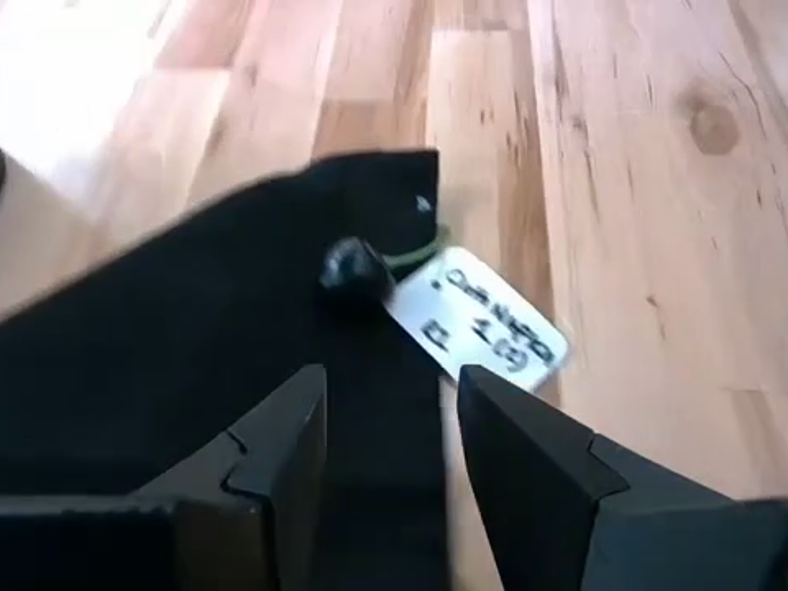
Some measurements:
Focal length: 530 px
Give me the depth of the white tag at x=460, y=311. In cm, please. 16.7
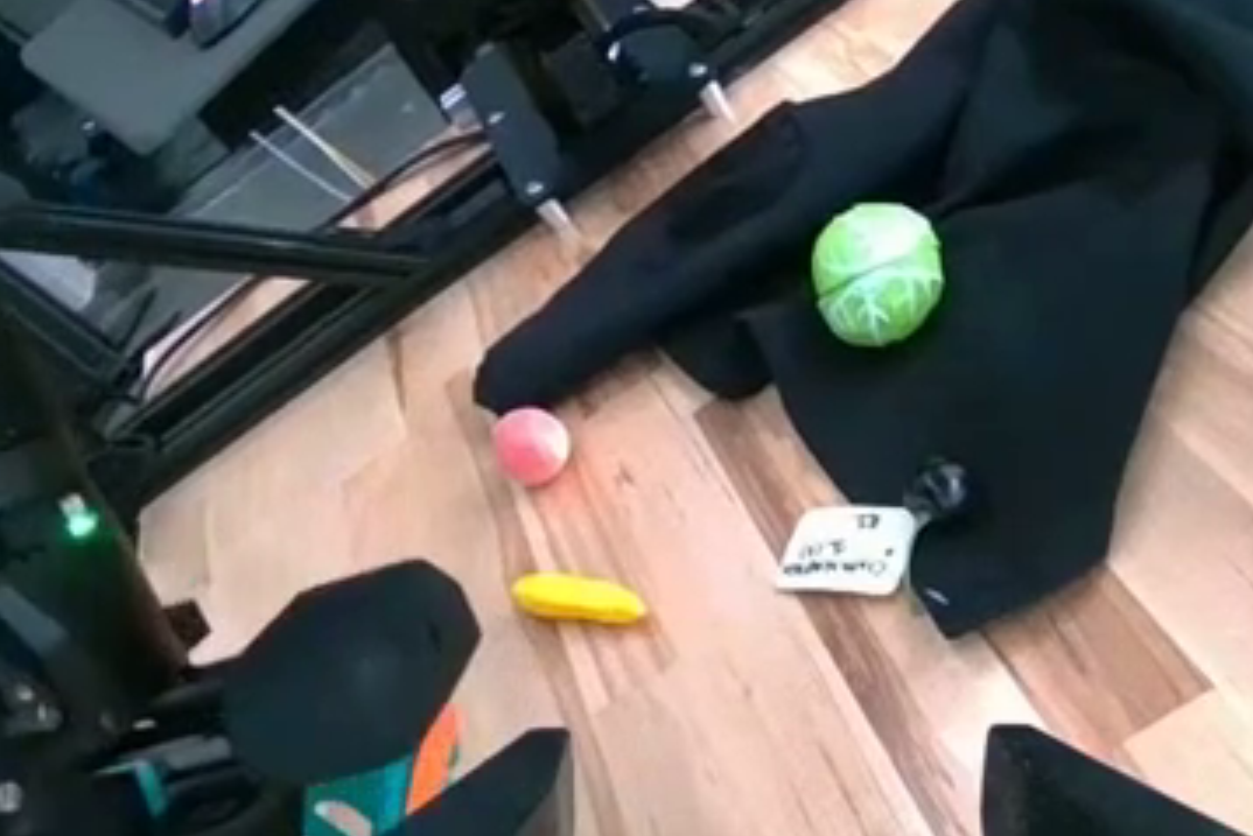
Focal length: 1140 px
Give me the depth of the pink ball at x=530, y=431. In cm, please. 49.5
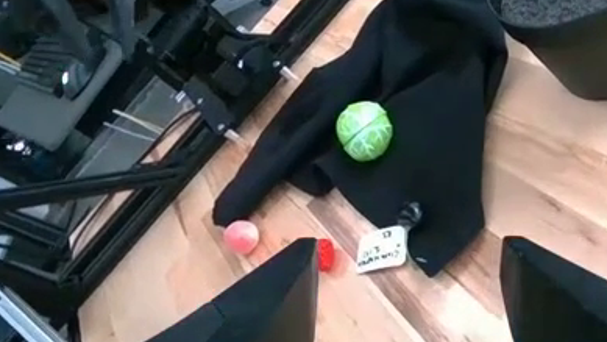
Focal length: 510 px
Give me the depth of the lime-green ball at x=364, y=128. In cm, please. 44.9
